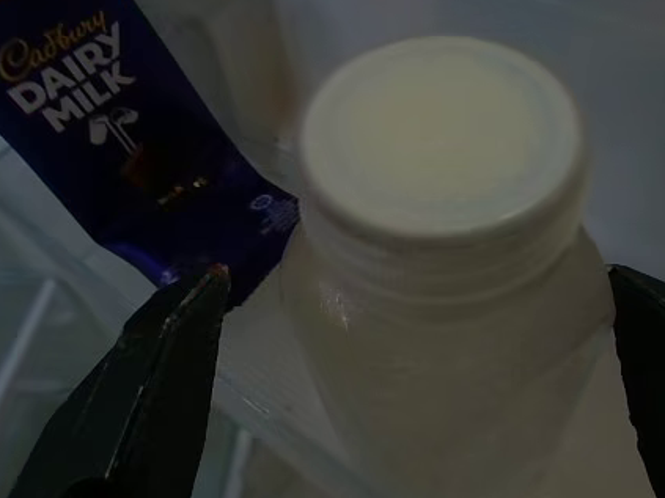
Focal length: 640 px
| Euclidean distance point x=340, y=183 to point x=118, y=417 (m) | 0.04 |
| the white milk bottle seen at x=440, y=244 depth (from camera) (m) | 0.08 |
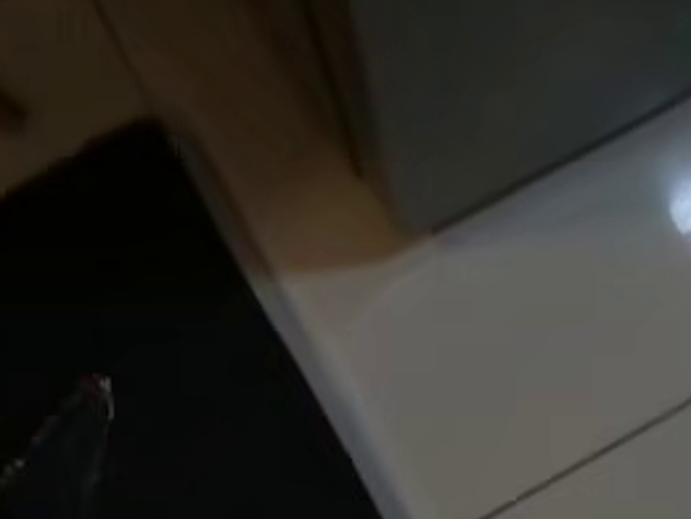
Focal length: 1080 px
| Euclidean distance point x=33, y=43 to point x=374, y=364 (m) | 0.40 |
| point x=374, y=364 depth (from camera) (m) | 0.75 |
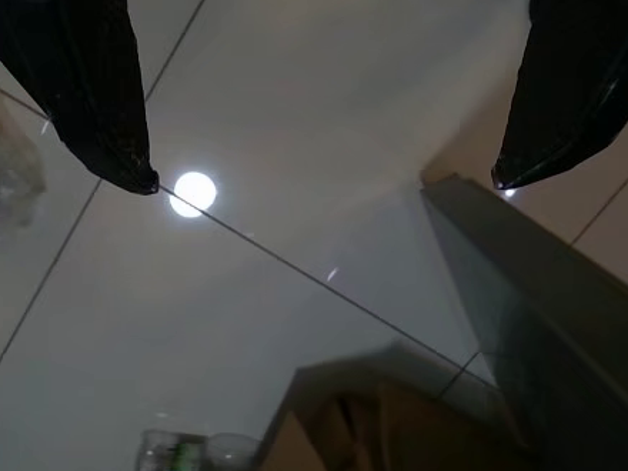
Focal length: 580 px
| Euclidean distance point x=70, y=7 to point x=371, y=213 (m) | 0.75 |
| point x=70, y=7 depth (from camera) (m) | 0.07 |
